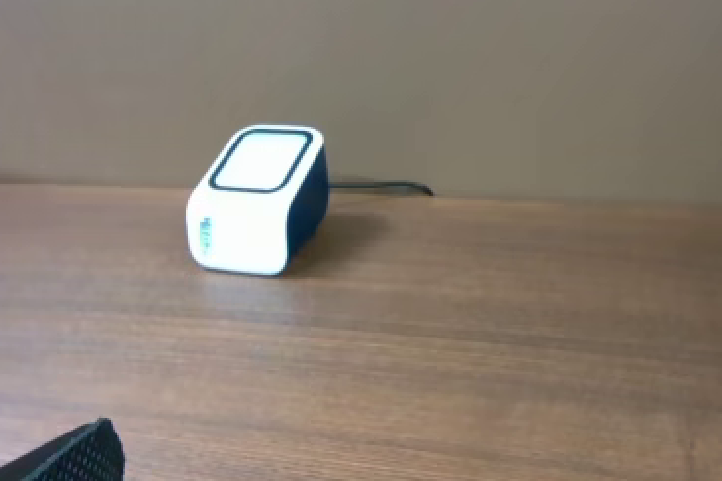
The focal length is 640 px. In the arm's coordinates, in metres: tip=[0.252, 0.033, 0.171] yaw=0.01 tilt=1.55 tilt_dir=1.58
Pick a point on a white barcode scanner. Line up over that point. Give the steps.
White barcode scanner: pixel (260, 196)
Spot straight below the gripper: below the image
Error right in the image ~ -0.139 m
Error up in the image ~ 0.387 m
Image right, in the arm's axes = (cos(yaw), sin(yaw)) = (cos(0.01), sin(0.01)) = (1.000, 0.010)
Image up, in the arm's axes = (-sin(yaw), cos(yaw)) = (-0.010, 1.000)
Move = error right * image right + error up * image up = -0.139 * (1.000, 0.010) + 0.387 * (-0.010, 1.000) = (-0.143, 0.386) m
Target = tip + move = (0.252, 0.033) + (-0.143, 0.386) = (0.109, 0.419) m
Length of the move = sqrt((-0.143)**2 + 0.386**2) = 0.412 m
Lined up before the move (within 0.02 m)? 0.412 >= 0.02, so no
